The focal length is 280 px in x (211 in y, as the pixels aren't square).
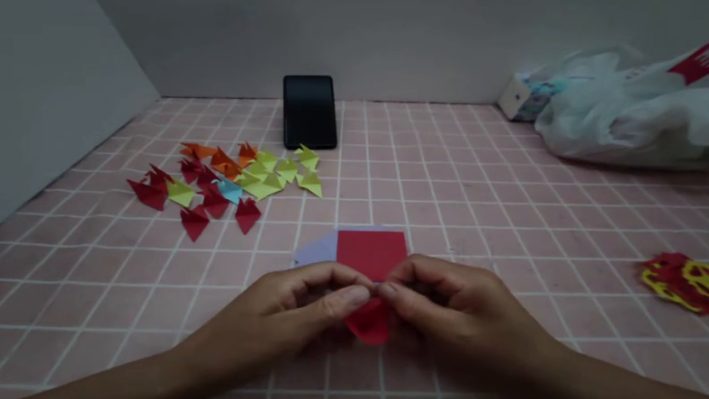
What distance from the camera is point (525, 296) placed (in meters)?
0.252

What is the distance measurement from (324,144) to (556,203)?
321mm

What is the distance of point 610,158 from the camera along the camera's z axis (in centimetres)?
38.6

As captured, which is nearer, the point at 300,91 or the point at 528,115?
the point at 300,91

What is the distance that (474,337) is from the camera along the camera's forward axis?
146mm

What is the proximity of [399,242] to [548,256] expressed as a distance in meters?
0.156

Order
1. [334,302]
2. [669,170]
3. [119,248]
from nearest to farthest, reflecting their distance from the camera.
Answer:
[334,302], [119,248], [669,170]

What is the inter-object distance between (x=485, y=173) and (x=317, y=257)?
277mm

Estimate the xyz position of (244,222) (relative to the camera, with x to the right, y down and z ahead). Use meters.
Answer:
(-0.122, 0.034, 0.302)

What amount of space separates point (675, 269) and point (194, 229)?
1.621ft

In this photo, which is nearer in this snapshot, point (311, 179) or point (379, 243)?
point (379, 243)

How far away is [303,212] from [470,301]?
8.40 inches

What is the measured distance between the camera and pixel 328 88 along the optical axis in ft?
1.502

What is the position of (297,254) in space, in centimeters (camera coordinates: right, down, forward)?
(-5.8, 7.4, 27.5)

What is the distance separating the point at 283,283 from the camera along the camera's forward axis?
169 millimetres

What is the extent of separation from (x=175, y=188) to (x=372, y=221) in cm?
24.4

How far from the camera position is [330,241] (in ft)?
0.945

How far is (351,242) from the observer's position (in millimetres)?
278

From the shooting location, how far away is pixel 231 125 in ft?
1.524

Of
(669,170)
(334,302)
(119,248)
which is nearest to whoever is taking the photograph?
(334,302)

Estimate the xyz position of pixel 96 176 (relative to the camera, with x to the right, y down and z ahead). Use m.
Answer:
(-0.329, -0.039, 0.350)

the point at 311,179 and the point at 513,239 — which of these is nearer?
the point at 513,239

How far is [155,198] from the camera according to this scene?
0.321 metres
